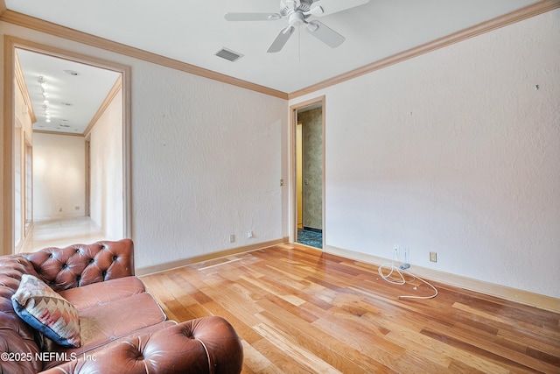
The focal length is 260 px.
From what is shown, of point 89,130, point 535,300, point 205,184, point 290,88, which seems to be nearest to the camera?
point 535,300

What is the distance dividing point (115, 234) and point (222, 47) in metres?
3.16

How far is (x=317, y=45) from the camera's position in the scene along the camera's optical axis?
299 centimetres

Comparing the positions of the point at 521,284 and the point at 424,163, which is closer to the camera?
the point at 521,284

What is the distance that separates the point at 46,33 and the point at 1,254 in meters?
2.20

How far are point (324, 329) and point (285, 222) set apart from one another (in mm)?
2835

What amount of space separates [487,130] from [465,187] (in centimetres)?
62

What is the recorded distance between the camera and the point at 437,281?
2.96 m

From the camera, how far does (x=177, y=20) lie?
2.54 meters

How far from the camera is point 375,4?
2.32 metres

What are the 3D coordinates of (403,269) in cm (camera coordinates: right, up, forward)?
(155, -103, 322)

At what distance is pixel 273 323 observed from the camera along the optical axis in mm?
2141

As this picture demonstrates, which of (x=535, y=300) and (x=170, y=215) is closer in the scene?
(x=535, y=300)

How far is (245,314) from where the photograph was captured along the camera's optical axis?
2.28 metres

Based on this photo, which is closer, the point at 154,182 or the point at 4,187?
the point at 4,187

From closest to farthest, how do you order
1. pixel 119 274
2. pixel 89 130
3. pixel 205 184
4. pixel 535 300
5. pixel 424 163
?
pixel 119 274
pixel 535 300
pixel 424 163
pixel 205 184
pixel 89 130

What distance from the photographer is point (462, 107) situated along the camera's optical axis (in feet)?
9.19

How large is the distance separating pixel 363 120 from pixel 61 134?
9.47 meters

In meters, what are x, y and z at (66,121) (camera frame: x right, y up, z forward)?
(-5.71, 1.75, 6.84)

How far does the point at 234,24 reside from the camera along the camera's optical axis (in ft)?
8.53

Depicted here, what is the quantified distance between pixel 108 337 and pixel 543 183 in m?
3.53

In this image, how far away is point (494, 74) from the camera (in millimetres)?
2604

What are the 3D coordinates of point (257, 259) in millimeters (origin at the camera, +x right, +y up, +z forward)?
(-333, -1084, 3824)
